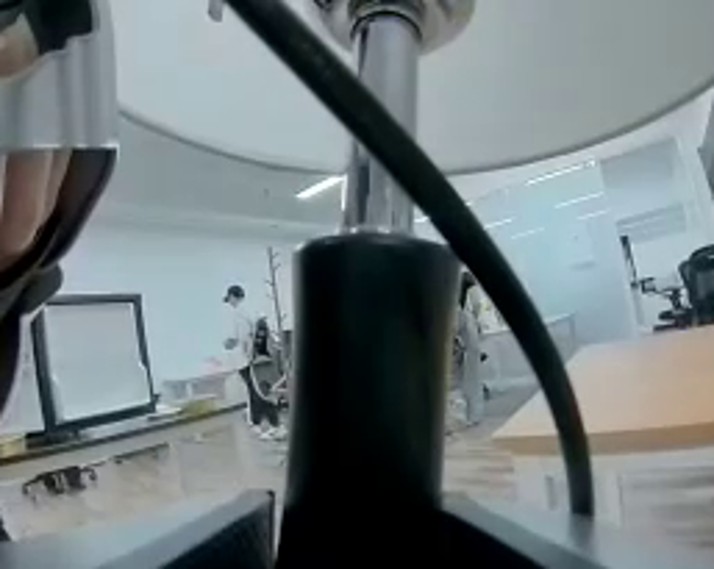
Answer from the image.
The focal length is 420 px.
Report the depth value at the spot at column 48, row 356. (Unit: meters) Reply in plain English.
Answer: Roughly 1.13 meters from the viewpoint.
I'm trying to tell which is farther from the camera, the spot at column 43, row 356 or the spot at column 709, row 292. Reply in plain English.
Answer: It would be the spot at column 709, row 292.
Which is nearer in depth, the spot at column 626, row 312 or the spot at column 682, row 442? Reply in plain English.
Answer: The nearer one is the spot at column 682, row 442.
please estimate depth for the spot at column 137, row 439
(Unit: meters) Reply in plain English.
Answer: Approximately 1.29 meters.
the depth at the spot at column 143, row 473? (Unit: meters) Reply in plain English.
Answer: It's about 3.27 meters away.
